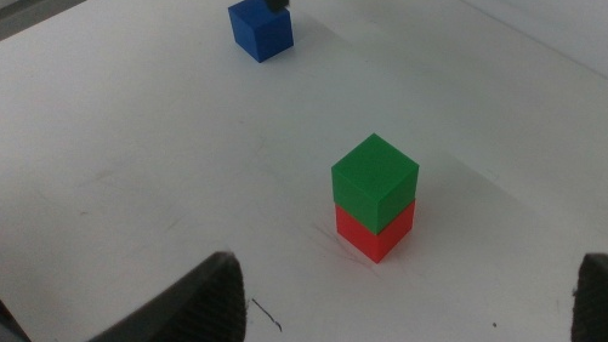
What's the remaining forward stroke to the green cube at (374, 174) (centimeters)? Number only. 29.7
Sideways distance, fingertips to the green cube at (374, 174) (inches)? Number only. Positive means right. -0.6
